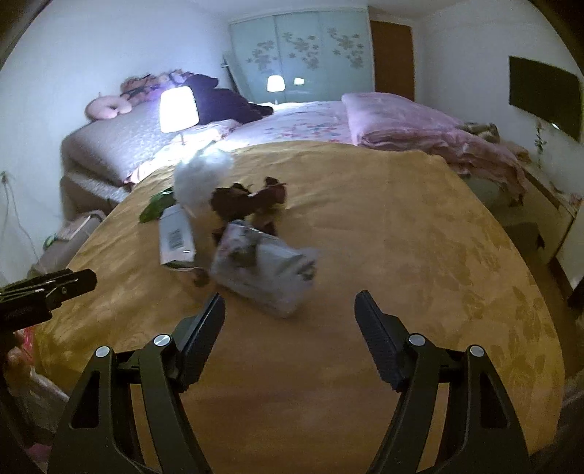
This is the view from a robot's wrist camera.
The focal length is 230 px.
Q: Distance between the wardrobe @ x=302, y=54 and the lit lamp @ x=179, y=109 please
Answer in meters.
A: approximately 3.062 metres
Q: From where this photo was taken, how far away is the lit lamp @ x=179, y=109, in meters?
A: approximately 0.726 metres
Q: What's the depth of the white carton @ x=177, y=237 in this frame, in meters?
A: approximately 0.177 metres
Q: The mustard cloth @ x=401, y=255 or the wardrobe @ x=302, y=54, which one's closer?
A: the mustard cloth
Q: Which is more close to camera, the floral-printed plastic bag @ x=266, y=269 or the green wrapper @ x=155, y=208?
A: the floral-printed plastic bag
